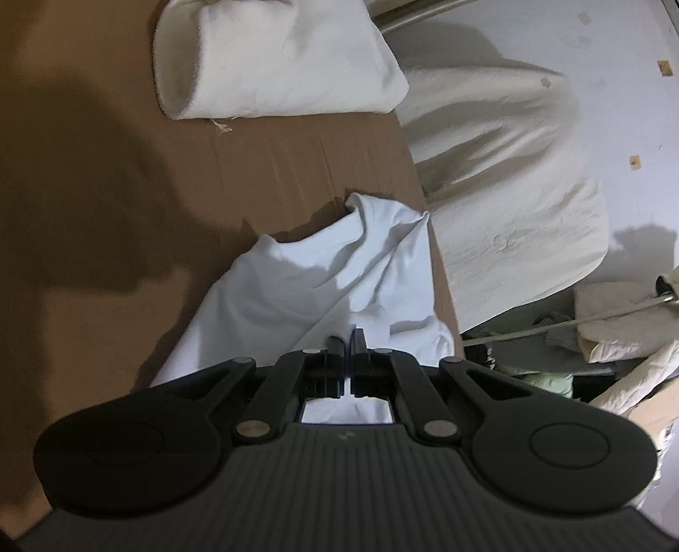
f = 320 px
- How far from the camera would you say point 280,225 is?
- approx. 9.3 in
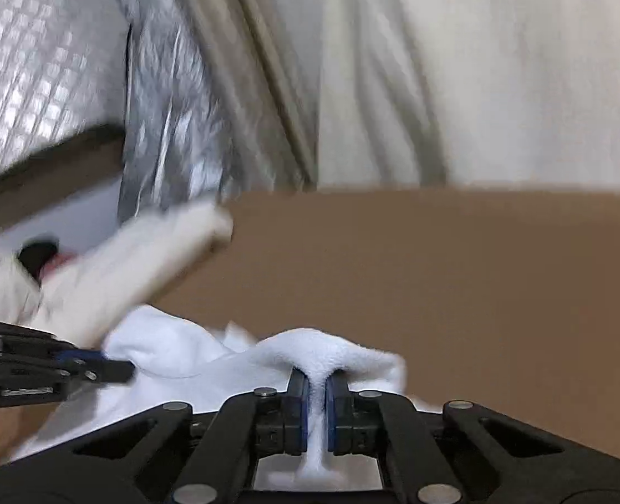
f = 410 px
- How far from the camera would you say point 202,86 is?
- approx. 45.1 in
